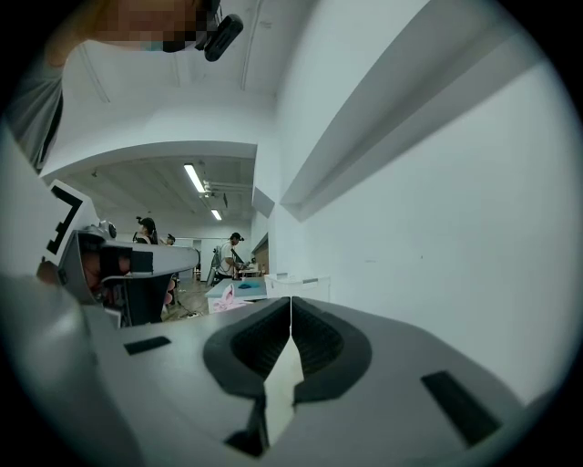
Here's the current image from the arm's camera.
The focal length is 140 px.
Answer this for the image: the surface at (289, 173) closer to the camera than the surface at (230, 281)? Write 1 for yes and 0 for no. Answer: 1
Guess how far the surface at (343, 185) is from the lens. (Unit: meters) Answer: 0.558 m.
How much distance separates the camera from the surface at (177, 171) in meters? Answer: 2.810 m.
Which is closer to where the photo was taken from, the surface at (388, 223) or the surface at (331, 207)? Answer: The surface at (388, 223).
